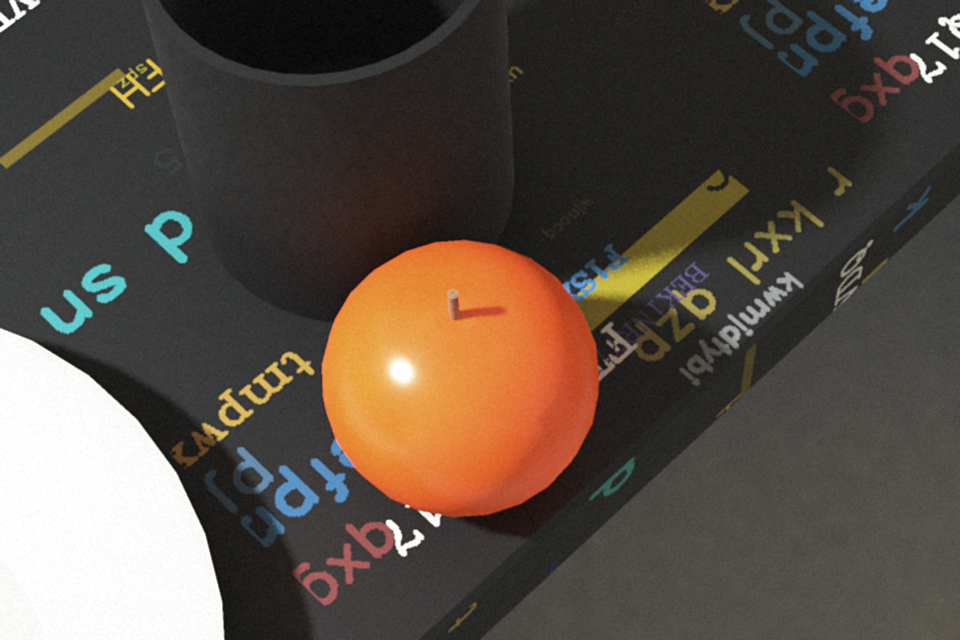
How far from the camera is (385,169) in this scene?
0.531 meters

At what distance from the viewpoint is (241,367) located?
585 mm

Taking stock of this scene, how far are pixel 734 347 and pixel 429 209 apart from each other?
0.293 feet

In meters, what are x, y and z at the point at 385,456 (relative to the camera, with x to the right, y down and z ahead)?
(-0.022, 0.031, 0.525)

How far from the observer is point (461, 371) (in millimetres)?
515

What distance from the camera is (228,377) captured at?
0.584 metres

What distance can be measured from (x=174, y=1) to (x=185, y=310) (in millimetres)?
85

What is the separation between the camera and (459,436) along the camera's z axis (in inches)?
20.35

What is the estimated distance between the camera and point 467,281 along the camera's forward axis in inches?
20.71

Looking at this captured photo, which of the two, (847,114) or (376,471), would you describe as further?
(847,114)

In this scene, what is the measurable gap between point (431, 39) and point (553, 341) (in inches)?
2.98

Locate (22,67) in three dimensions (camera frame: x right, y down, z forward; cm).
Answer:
(-12.7, -7.0, 63.4)

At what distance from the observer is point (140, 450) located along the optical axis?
0.550m

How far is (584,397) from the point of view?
532mm

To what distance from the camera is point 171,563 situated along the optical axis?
538 millimetres

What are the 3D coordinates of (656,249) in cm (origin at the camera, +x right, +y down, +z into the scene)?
(4.6, -1.9, 59.8)

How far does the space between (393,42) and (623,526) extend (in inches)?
30.03

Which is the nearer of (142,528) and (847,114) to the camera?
(142,528)

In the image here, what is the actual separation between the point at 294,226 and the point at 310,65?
0.290 ft
